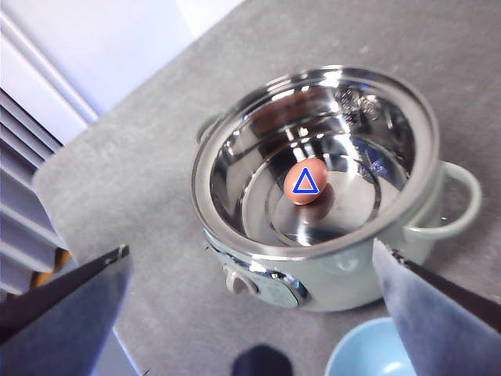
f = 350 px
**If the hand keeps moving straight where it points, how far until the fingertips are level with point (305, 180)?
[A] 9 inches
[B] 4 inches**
A

